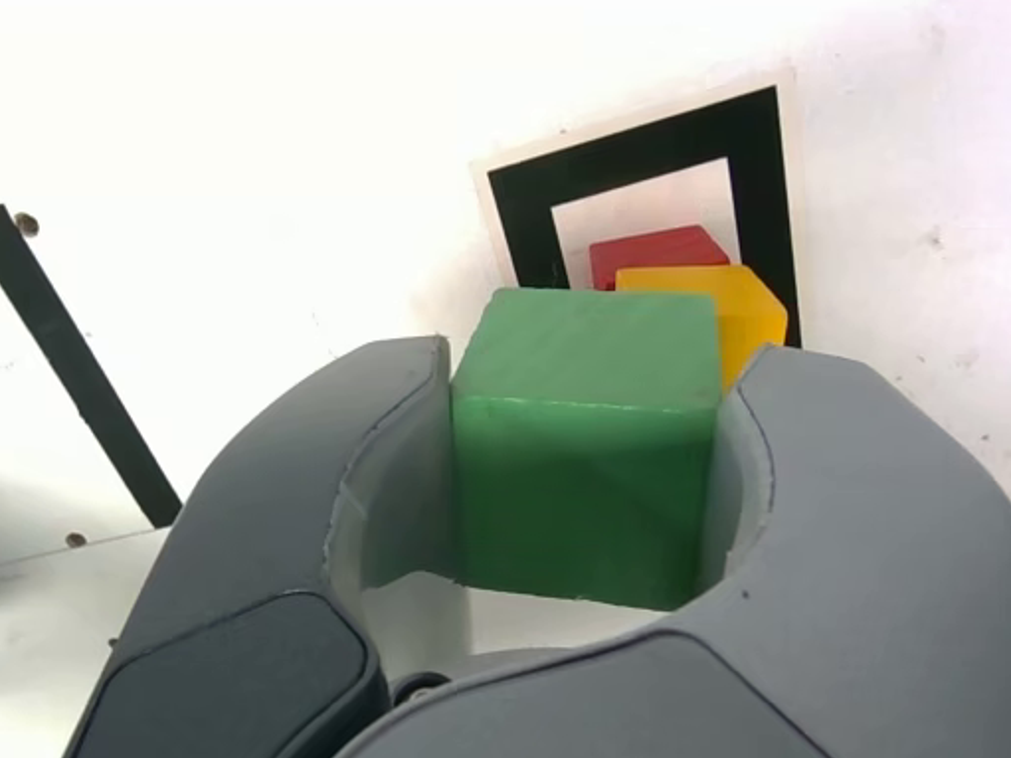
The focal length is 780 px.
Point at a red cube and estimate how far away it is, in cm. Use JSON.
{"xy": [655, 254], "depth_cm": 25.9}
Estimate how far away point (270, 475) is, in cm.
9.0
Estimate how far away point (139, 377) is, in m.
0.31
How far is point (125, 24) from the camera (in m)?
0.25
